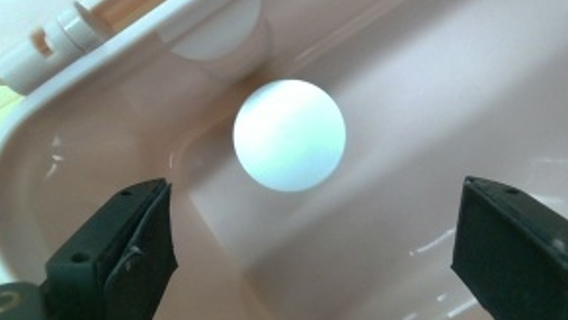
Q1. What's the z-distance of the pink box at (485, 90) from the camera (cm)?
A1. 20.5 centimeters

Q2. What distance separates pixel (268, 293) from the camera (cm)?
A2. 21.1 centimeters

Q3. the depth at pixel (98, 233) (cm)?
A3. 7.3 centimeters

